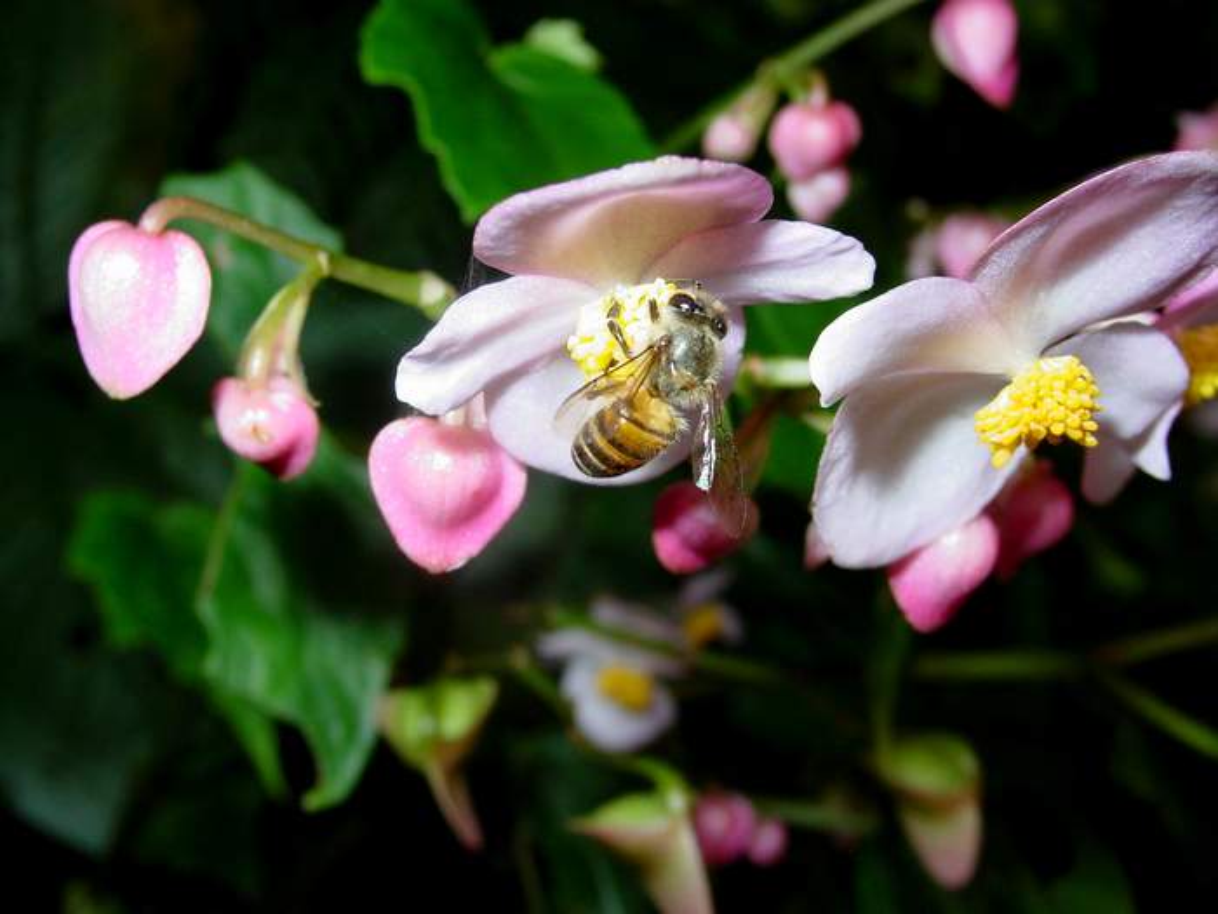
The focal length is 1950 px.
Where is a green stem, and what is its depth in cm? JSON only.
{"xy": [307, 253], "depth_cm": 11.8}
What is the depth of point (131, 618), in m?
0.16
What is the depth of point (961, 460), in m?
0.13
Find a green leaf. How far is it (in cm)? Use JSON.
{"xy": [242, 256], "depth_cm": 15.8}
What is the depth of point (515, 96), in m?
0.15
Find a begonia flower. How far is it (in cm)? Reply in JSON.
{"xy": [599, 272], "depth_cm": 11.7}
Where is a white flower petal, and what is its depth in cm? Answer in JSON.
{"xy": [616, 220], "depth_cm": 11.0}
